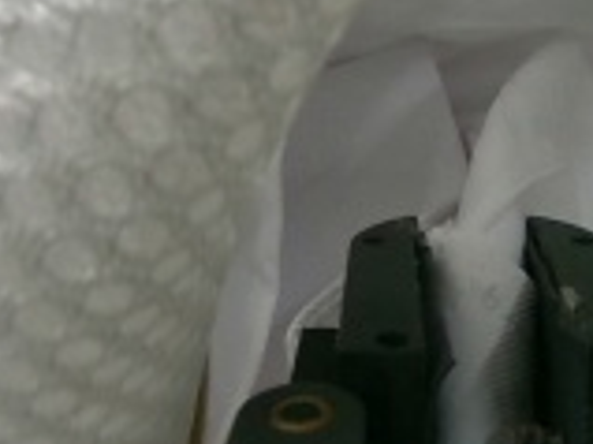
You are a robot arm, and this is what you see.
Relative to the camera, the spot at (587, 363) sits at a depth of 6.9 cm.
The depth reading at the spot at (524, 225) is 9.5 cm.
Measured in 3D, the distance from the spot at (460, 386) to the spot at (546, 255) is 1.7 cm.
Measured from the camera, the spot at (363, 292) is 8.6 cm away.
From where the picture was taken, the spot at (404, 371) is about 7.5 cm away.
